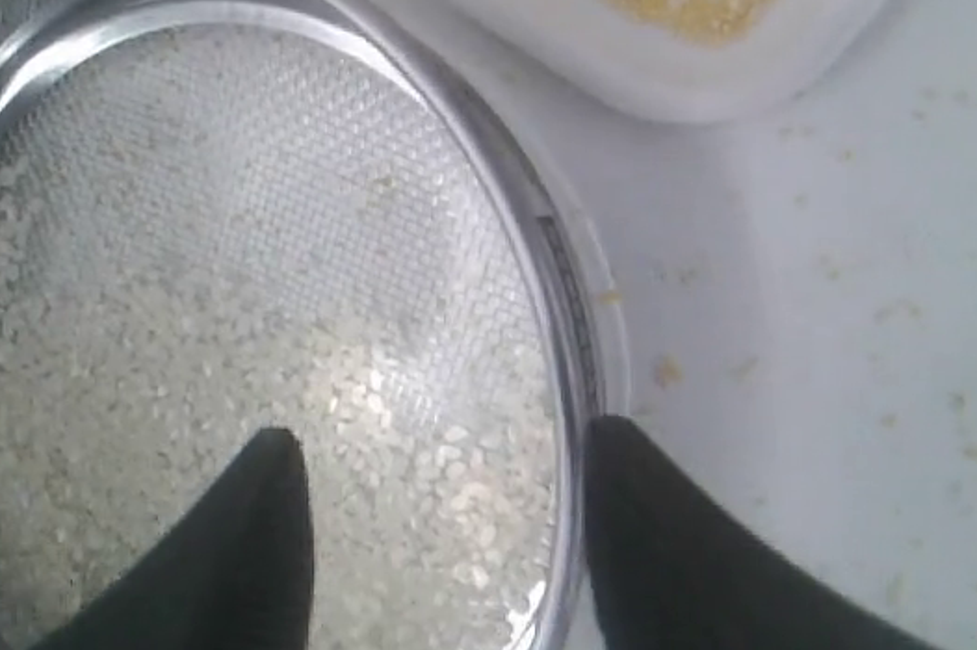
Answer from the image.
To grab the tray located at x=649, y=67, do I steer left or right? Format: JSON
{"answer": "right"}

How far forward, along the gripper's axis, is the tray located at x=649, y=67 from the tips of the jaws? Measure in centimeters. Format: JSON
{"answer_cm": 8.3}

